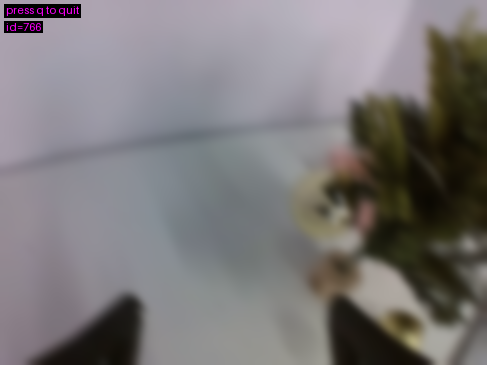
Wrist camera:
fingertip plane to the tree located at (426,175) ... 86 mm
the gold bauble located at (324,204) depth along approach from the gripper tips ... 102 mm
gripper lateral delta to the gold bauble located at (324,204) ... 67 mm to the right
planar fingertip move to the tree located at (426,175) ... 145 mm to the right, 21 mm up
